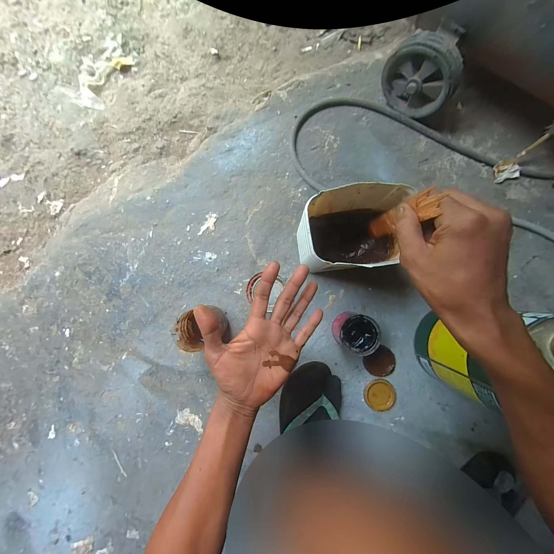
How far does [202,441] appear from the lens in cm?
29.5

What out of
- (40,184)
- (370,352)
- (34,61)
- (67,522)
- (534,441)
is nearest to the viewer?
(534,441)

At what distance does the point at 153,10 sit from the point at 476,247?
1.086 meters

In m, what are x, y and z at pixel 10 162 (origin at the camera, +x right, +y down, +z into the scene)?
(-0.766, -0.329, 0.672)

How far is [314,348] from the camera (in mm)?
497

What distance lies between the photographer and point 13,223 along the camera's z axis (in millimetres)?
637

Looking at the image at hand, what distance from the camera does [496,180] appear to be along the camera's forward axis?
0.500 m

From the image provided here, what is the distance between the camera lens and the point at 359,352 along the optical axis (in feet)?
1.398

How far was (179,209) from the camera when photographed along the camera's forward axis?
0.529m

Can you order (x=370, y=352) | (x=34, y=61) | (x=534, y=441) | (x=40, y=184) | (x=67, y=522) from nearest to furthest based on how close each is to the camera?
(x=534, y=441)
(x=370, y=352)
(x=67, y=522)
(x=40, y=184)
(x=34, y=61)

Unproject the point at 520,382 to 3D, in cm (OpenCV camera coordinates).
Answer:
(19.2, 8.3, 18.4)

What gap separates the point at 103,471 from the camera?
48.6cm

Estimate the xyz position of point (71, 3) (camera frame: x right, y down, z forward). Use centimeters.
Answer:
(-67.7, -90.0, 76.9)

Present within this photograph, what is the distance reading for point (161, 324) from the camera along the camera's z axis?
50.8 centimetres

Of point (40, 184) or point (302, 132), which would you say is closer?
point (302, 132)

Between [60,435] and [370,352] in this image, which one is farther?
[60,435]

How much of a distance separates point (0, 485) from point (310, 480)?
654mm

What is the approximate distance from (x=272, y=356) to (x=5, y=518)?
2.364ft

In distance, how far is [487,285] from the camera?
0.627 ft

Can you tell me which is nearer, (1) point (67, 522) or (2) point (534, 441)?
(2) point (534, 441)

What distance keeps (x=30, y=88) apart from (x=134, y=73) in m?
0.355

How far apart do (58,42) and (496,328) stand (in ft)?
4.296

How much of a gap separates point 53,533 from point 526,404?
32.94 inches
